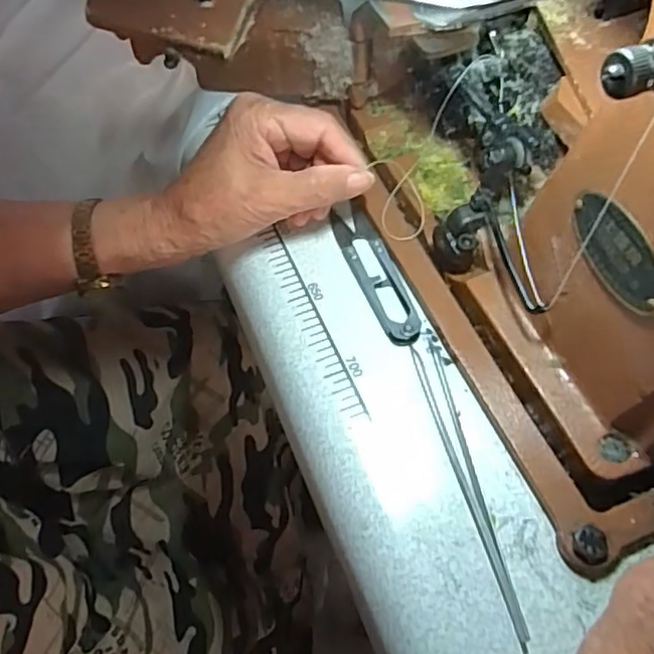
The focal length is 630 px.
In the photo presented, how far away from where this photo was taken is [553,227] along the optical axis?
29.0 cm

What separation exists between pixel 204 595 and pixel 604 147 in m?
0.507

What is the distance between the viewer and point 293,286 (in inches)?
13.97

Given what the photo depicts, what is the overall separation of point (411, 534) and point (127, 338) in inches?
12.80

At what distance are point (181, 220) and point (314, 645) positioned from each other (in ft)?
2.157

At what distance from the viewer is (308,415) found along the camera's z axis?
1.051ft

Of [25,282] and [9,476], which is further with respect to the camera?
[9,476]

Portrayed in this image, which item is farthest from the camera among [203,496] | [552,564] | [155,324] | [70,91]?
[203,496]

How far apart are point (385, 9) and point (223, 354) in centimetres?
32.6

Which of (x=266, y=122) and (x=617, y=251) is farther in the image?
(x=266, y=122)

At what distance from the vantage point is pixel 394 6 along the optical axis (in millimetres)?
327

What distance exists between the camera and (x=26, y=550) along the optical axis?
16.24 inches

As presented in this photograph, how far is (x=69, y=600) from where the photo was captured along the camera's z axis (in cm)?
43.0

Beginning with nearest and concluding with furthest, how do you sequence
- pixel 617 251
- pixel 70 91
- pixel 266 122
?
pixel 617 251 < pixel 266 122 < pixel 70 91

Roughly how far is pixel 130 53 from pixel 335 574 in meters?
0.723

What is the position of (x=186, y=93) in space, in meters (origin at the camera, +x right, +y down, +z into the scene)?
(-0.096, -0.158, 0.422)

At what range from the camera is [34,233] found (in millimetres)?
346

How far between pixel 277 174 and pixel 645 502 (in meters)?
0.234

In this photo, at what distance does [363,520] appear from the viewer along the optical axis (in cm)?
29.1

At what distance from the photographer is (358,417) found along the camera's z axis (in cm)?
31.4

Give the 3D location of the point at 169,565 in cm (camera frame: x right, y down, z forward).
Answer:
(-14.8, 22.1, 57.5)

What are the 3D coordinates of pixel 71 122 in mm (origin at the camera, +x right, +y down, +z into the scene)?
(-179, -143, 432)

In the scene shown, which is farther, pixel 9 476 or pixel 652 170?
pixel 9 476
